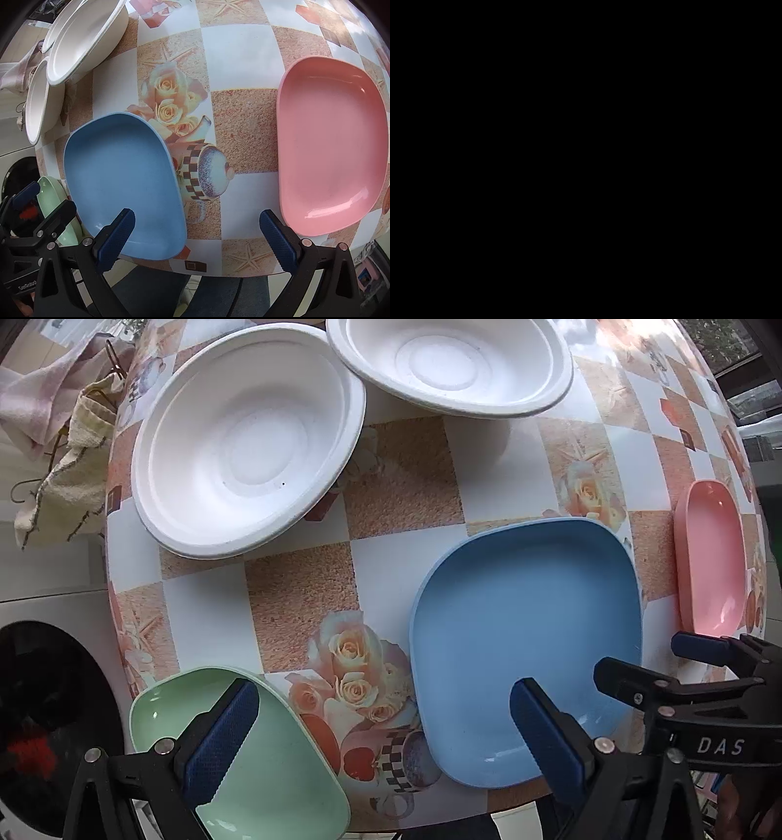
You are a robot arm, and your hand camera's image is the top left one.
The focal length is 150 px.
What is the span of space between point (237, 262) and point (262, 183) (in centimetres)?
12.0

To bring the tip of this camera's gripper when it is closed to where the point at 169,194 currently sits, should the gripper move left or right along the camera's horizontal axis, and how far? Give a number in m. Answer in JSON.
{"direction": "left", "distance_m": 0.030}

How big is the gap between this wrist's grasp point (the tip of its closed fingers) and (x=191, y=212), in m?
0.035

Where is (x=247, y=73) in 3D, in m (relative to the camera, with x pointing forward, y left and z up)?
(0.109, -0.045, 0.081)

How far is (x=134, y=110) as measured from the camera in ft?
0.467

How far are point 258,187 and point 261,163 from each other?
2.4cm

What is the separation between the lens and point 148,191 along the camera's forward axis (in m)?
0.161

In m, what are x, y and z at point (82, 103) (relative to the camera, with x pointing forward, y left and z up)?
(0.154, 0.161, 0.088)

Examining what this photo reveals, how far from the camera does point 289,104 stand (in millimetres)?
101

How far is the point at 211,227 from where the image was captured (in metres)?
0.161

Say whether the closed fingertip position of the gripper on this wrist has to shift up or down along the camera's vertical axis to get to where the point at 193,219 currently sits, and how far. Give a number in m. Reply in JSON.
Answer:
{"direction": "down", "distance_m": 0.024}

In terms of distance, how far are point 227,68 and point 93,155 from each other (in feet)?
0.618

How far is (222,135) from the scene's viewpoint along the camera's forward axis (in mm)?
131

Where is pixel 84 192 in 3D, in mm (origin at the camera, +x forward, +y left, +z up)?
(181, 172, -41)

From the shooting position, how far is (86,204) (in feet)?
0.602

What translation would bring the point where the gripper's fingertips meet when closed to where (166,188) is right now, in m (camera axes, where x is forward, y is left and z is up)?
(0.024, 0.033, 0.013)

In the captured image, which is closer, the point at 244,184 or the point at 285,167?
the point at 285,167

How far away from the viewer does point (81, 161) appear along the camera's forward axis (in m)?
0.168

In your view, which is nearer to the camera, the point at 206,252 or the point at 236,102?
the point at 236,102

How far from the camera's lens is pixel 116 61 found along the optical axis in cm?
12.8

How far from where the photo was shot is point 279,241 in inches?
2.82

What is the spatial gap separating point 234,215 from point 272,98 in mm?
123

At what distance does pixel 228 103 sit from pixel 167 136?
65 millimetres

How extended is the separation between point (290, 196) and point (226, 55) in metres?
0.146

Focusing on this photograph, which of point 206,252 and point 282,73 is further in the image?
point 206,252
